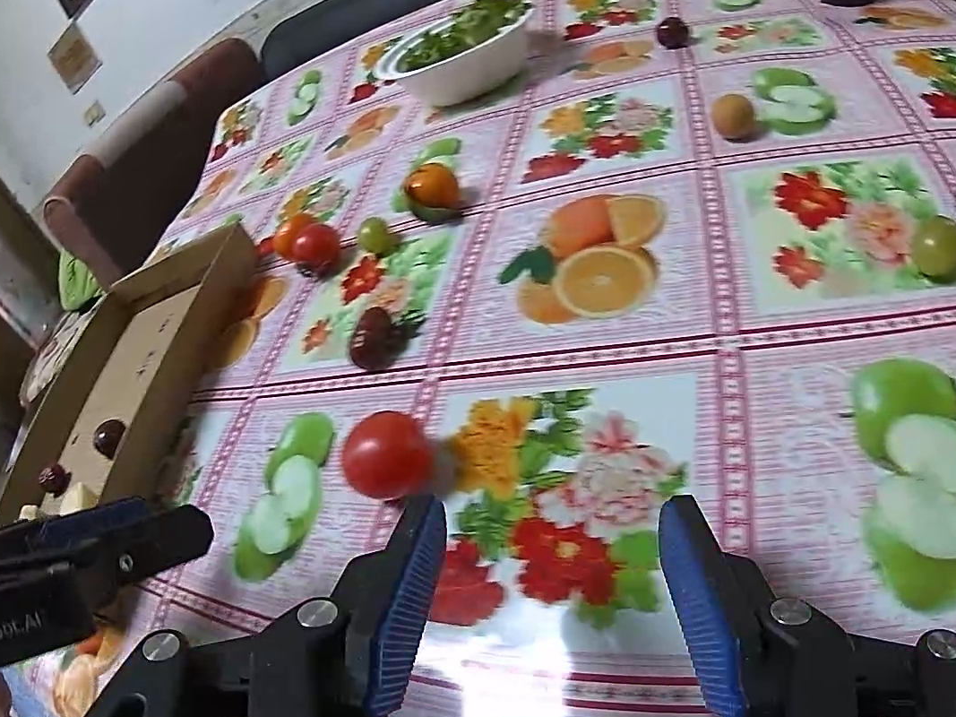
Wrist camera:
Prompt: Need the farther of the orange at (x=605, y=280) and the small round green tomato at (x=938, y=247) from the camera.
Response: the orange

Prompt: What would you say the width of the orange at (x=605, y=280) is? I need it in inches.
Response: about 1.7 inches

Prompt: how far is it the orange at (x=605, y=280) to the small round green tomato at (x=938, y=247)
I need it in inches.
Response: about 5.5 inches

